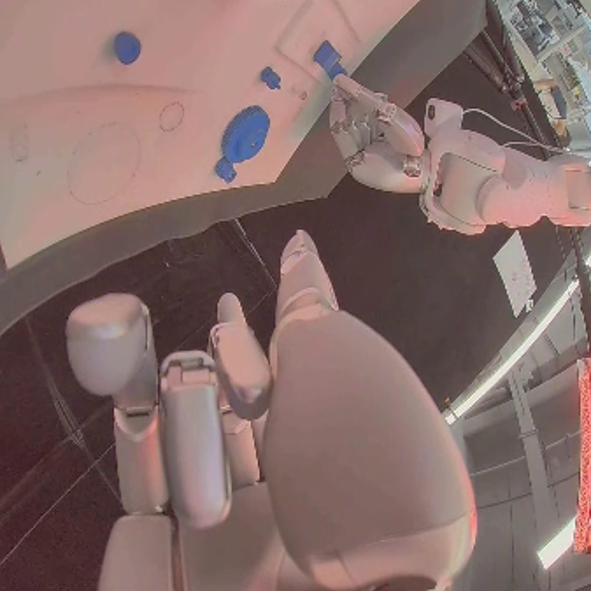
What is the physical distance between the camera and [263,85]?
22.1 centimetres

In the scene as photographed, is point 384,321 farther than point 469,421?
No

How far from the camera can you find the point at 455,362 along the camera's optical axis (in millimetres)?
1010

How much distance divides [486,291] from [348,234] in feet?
2.45

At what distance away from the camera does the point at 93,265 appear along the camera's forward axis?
0.21m

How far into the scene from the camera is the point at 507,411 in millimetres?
2053

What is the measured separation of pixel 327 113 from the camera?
362mm

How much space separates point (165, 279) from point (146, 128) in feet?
2.00

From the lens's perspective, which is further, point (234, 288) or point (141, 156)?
point (234, 288)

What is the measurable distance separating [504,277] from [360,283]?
78.2 centimetres

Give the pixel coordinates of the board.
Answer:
(81, 41)

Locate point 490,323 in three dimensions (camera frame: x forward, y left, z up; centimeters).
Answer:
(96.7, -99.8, -8.1)

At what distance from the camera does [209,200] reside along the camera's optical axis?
322mm

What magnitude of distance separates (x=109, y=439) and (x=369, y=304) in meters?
1.06

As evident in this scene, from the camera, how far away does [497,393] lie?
211.3cm

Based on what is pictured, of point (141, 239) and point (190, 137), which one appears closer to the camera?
point (190, 137)

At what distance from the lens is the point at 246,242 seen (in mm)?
945

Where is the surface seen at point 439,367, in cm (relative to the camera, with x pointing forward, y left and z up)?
(102.2, -71.7, -26.8)
